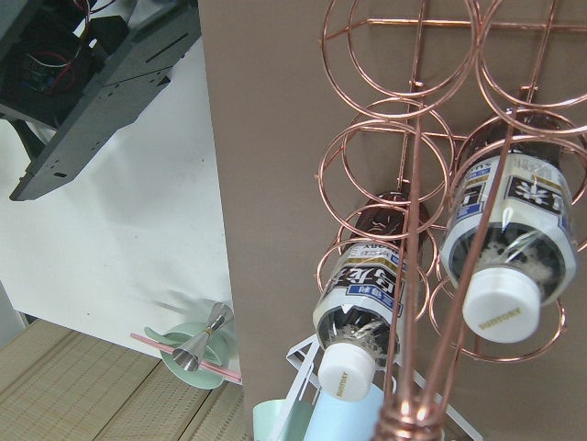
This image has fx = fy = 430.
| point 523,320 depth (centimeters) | 22.6 |
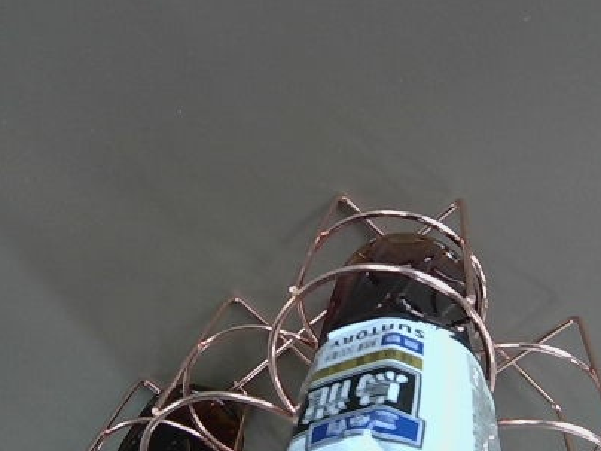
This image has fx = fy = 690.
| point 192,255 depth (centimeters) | 38.1 |
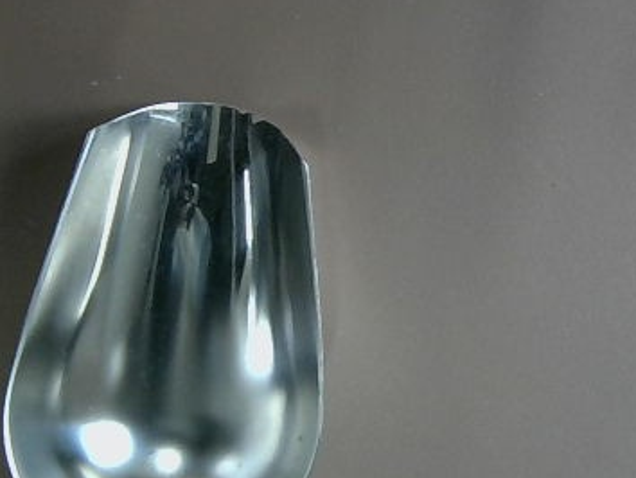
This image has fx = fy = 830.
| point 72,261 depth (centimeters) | 27.3 |
